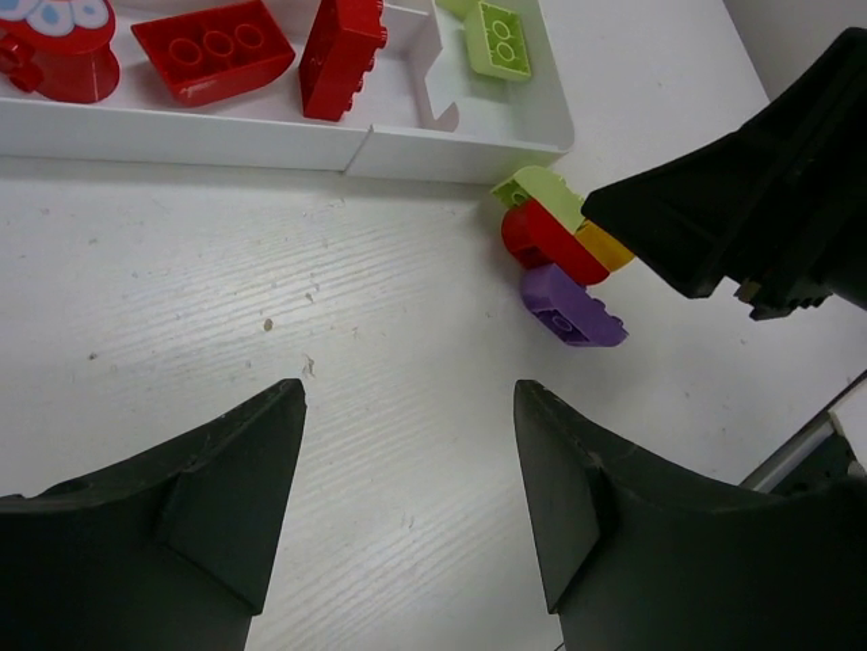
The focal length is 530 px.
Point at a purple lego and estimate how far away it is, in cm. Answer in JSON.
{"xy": [561, 304], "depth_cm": 29.2}
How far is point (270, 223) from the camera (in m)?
0.26
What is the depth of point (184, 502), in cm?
8.0
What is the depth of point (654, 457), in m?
0.09
